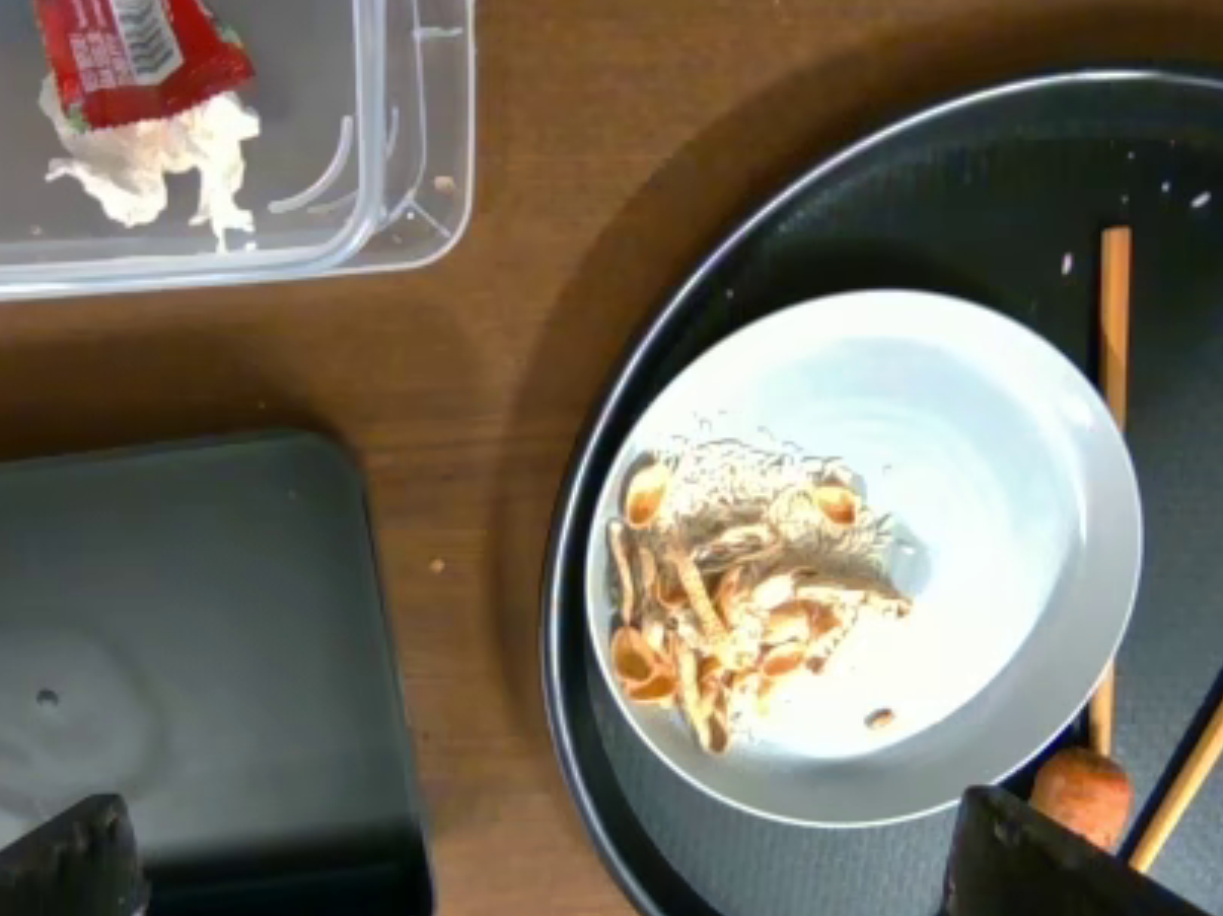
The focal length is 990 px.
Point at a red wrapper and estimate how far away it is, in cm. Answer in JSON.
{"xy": [147, 56], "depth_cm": 26.8}
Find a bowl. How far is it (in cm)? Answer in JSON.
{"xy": [898, 384], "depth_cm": 32.7}
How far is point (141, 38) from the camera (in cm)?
26.9
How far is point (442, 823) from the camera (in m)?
0.369
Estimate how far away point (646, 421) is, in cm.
31.7
